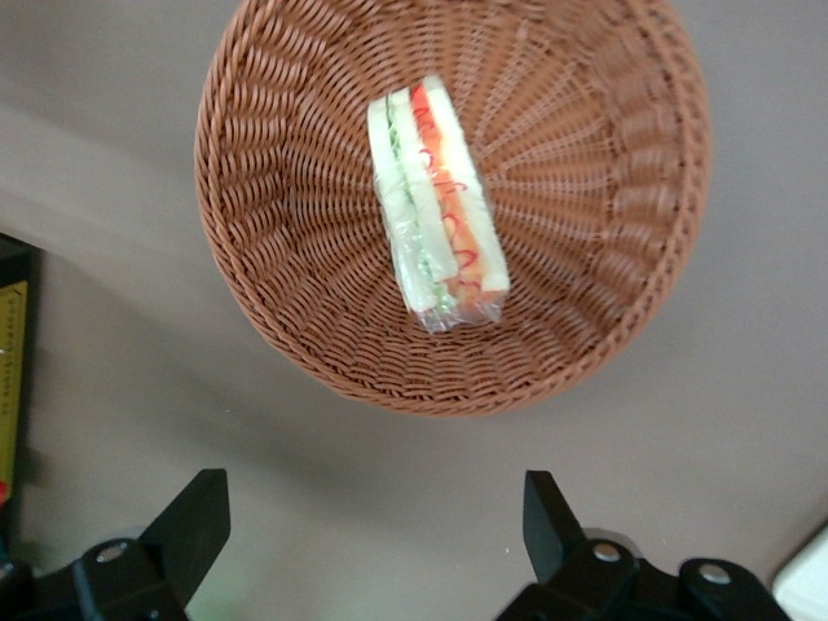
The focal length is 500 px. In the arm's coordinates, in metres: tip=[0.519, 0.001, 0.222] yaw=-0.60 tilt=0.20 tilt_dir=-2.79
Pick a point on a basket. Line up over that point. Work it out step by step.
Basket: pixel (298, 298)
Going straight down, the gripper lands at: (434, 292)
Error right in the image ≈ -0.092 m
Error up in the image ≈ 0.003 m
Image right, in the arm's axes = (cos(yaw), sin(yaw)) = (cos(-0.60), sin(-0.60)) = (0.825, -0.565)
Image up, in the arm's axes = (-sin(yaw), cos(yaw)) = (0.565, 0.825)
Move = error right × image right + error up × image up = -0.092 × (0.825, -0.565) + 0.003 × (0.565, 0.825) = (-0.074, 0.054) m
Goal = tip + move = (0.519, 0.001) + (-0.074, 0.054) = (0.445, 0.055) m
Length of the move = √((-0.074)² + 0.054²) = 0.092 m
Lined up before the move (within 0.02 m)? 0.092 ≥ 0.02, so no
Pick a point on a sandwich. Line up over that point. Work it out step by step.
Sandwich: pixel (439, 215)
Going straight down, the gripper lands at: (434, 292)
Error right in the image ≈ 0.011 m
Error up in the image ≈ 0.069 m
Image right, in the arm's axes = (cos(yaw), sin(yaw)) = (cos(-0.60), sin(-0.60)) = (0.825, -0.565)
Image up, in the arm's axes = (-sin(yaw), cos(yaw)) = (0.565, 0.825)
Move = error right × image right + error up × image up = 0.011 × (0.825, -0.565) + 0.069 × (0.565, 0.825) = (0.048, 0.051) m
Goal = tip + move = (0.519, 0.001) + (0.048, 0.051) = (0.567, 0.052) m
Length of the move = √(0.048² + 0.051²) = 0.070 m
Lined up before the move (within 0.02 m)? 0.070 ≥ 0.02, so no
